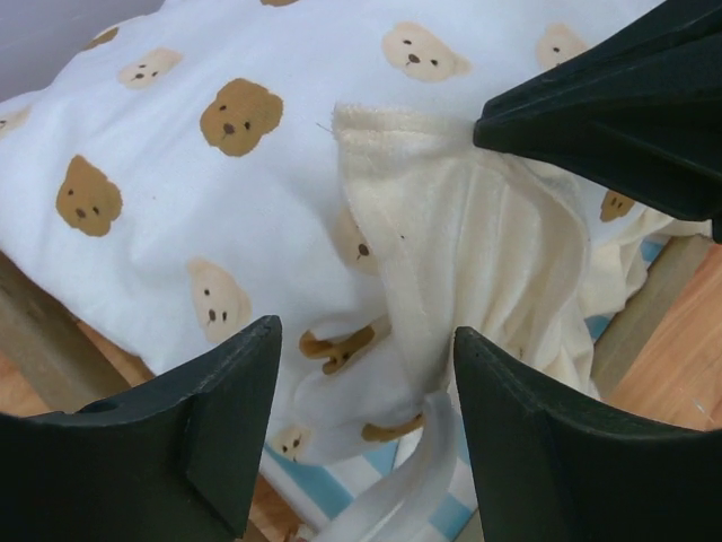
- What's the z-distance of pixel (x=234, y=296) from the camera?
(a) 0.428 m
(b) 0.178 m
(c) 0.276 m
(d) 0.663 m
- b
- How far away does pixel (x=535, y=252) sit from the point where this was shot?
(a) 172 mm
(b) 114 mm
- a
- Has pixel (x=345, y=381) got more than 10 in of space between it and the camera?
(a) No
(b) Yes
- a
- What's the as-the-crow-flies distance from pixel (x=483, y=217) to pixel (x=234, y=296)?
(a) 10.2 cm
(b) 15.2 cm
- a
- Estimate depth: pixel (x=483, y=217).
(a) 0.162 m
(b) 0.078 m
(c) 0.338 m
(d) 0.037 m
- a
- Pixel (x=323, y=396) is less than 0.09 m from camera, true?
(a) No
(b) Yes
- a
